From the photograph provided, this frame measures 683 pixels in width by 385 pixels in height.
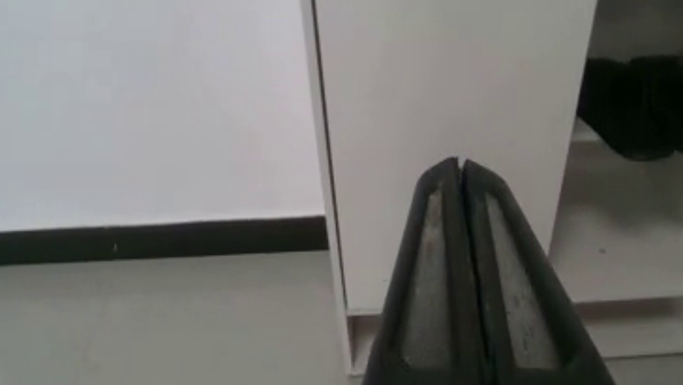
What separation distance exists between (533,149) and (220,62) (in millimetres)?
442

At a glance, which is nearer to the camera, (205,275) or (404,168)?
(404,168)

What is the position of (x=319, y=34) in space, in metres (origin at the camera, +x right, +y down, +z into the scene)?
(-0.016, -0.129, 0.512)

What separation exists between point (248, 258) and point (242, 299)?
3.31 inches

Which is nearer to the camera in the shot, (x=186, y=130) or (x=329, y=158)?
(x=329, y=158)

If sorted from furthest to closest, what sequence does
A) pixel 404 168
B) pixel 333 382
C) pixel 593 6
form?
pixel 333 382 → pixel 404 168 → pixel 593 6

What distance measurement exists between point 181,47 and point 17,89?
229 mm

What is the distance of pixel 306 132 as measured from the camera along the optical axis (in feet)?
2.915

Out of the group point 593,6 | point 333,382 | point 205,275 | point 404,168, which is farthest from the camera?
point 205,275

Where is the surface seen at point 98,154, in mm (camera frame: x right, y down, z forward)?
(-344, -53, 928)

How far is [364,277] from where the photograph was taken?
2.261ft

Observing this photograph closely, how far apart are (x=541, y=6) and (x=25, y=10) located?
2.065ft

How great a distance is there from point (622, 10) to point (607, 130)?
0.229m

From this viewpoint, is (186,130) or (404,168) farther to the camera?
(186,130)

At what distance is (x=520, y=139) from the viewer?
57.7cm

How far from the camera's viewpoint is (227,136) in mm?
904

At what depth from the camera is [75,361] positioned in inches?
35.66

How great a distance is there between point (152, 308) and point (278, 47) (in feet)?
1.439

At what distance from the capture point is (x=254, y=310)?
93.9 cm

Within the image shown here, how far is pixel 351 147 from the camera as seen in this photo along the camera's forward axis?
0.582 metres

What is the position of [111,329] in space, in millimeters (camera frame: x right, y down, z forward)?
(-334, 201, 942)

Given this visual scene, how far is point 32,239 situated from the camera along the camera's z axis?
1017mm

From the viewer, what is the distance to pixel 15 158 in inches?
36.81
